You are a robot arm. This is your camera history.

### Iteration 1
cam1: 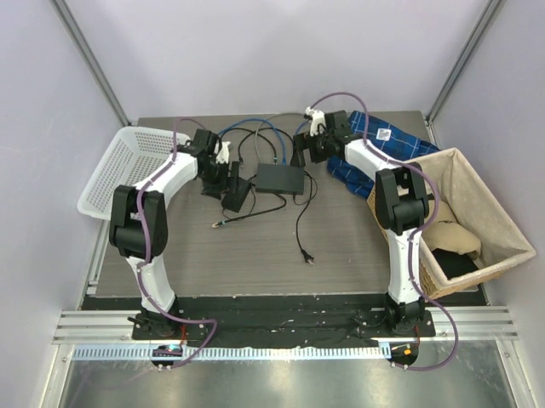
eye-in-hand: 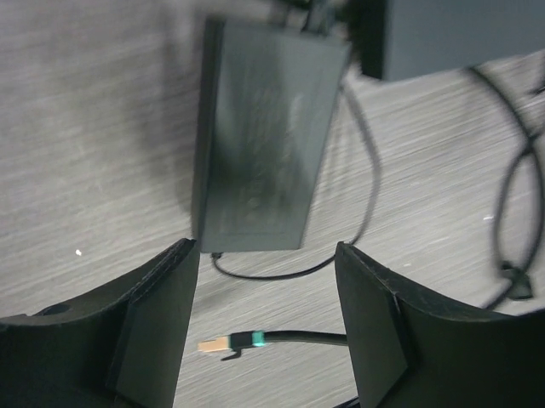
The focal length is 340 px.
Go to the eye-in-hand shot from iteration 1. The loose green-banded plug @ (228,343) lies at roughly 0.20 m from the camera.
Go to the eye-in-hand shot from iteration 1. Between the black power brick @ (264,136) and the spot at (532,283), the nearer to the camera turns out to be the black power brick @ (264,136).

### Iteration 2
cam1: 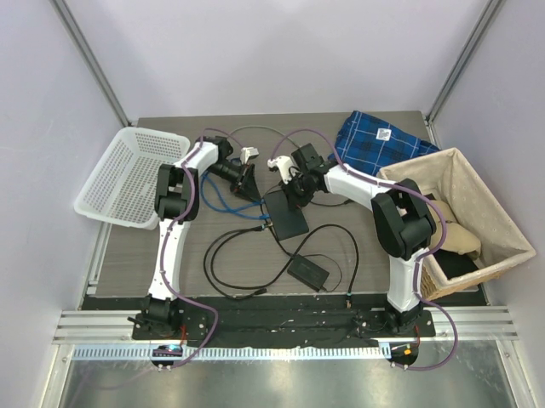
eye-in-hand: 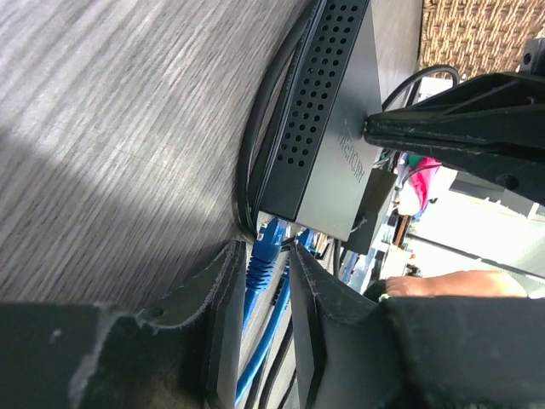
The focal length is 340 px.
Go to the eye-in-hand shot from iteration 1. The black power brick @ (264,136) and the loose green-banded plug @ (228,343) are 0.13 m apart.
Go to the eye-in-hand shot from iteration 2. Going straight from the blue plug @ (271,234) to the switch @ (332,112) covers 0.06 m.
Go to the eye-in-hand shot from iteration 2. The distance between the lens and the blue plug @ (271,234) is 0.15 m.
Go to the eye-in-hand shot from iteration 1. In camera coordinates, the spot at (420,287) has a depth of 0.09 m.
